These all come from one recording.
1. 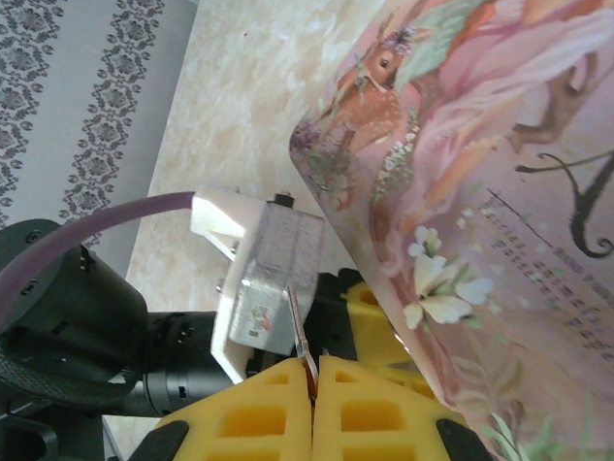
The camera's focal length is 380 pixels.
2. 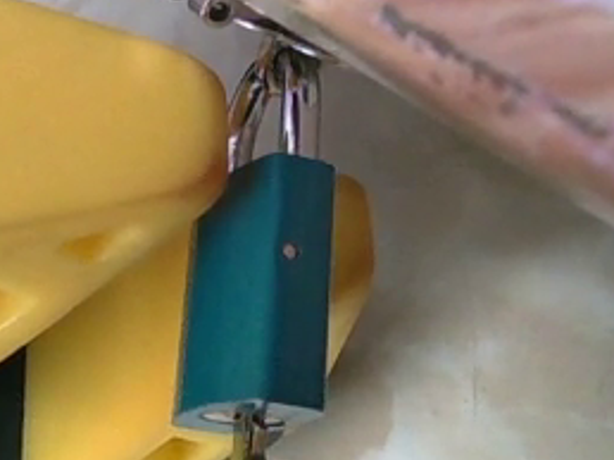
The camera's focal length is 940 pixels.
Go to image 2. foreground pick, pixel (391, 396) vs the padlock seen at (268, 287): the padlock seen at (268, 287)
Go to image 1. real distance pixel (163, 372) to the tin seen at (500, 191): 6.4 inches
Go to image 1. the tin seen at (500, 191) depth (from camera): 4.8 inches
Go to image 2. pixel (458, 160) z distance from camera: 6.2 inches
